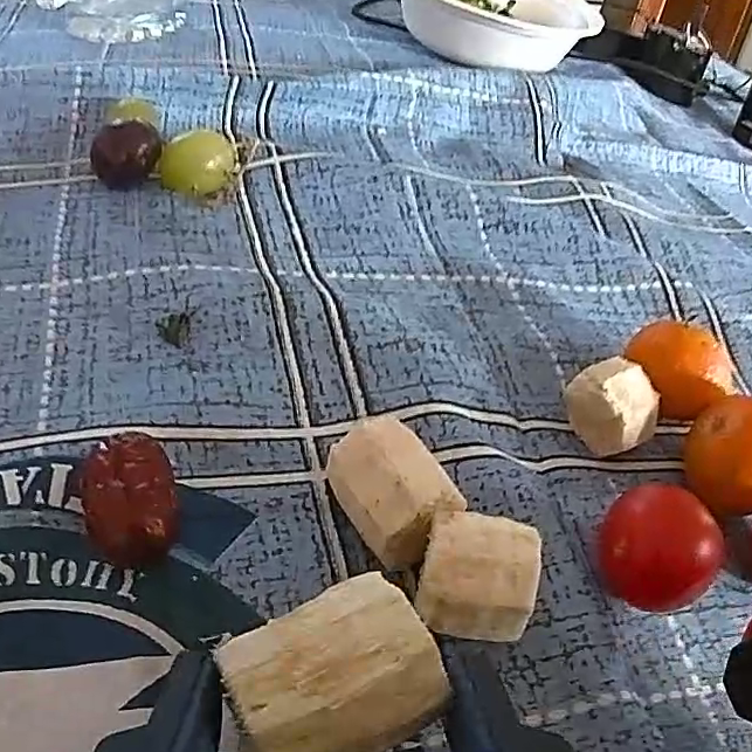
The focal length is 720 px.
(1) For a robot that picked up the red date, which way would it carry it to reach the orange @ x=740, y=449, left or right in the frame?
Solution: right
(2) Is the red date too wide to fit between gripper fingers that open to 0.94 cm? Return a boolean.
Solution: true
